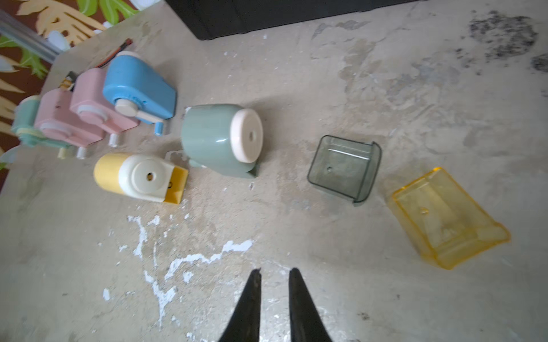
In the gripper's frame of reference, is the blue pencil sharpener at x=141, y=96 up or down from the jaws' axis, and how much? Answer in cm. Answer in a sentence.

The gripper's vertical error to the blue pencil sharpener at x=141, y=96, expressed in its own frame, is 5.4 centimetres up.

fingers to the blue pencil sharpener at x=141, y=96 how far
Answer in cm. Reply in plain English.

Distance from the fingertips to the blue pencil sharpener at x=141, y=96: 29.6 centimetres.

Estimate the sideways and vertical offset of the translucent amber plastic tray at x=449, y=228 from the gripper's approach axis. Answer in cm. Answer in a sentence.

The in-plane displacement from the gripper axis to the translucent amber plastic tray at x=449, y=228 amounts to 15.1 centimetres to the right and 2.7 centimetres down.

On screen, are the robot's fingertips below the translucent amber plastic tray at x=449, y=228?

Yes.

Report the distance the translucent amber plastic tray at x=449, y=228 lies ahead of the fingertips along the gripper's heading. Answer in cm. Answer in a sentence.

The translucent amber plastic tray at x=449, y=228 lies ahead of the gripper tips, along the gripper axis, by 6.5 centimetres.

